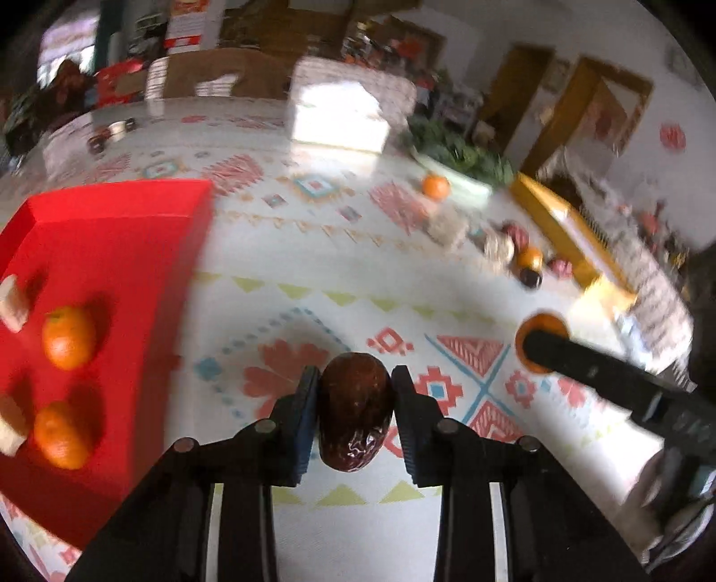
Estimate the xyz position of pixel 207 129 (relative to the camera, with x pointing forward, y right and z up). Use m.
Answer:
(0.307, -0.222, 0.258)

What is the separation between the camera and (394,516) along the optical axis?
10.2 cm

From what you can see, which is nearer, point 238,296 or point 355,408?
point 355,408

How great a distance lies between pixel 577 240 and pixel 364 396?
26.27 inches

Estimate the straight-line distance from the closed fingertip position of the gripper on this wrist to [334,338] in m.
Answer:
0.033

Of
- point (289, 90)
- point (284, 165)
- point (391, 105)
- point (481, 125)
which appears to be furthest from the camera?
point (481, 125)

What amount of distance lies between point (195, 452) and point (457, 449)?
2.98 inches

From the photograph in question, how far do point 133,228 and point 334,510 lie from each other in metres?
0.231

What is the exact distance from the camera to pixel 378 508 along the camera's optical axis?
103mm

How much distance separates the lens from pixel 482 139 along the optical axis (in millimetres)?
2833

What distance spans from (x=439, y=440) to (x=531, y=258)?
0.872ft

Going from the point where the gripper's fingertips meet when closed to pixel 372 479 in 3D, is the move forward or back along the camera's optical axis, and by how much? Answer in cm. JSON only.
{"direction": "back", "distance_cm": 1.8}

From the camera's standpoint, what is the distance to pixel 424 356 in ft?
0.546

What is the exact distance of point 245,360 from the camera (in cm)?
13.3

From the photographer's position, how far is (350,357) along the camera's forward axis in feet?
0.364

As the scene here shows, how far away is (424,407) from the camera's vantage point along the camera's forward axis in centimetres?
8.8

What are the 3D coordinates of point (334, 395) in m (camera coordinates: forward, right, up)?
(0.101, -0.008, -0.036)

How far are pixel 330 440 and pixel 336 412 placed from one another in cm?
1.2

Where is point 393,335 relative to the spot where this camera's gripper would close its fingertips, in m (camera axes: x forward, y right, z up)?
(0.040, 0.023, 0.014)

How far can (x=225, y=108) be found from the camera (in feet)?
1.289

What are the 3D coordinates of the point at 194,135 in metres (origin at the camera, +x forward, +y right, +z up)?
(0.287, -0.229, 0.236)

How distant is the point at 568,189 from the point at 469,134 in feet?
8.045

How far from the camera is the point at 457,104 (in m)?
2.830

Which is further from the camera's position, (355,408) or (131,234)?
(131,234)

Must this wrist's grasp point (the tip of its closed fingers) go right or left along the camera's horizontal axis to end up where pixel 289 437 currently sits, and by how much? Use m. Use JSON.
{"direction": "left", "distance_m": 0.020}

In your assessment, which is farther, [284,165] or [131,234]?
[284,165]

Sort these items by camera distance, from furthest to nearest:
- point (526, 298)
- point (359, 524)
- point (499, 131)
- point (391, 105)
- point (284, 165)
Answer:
1. point (499, 131)
2. point (391, 105)
3. point (284, 165)
4. point (526, 298)
5. point (359, 524)
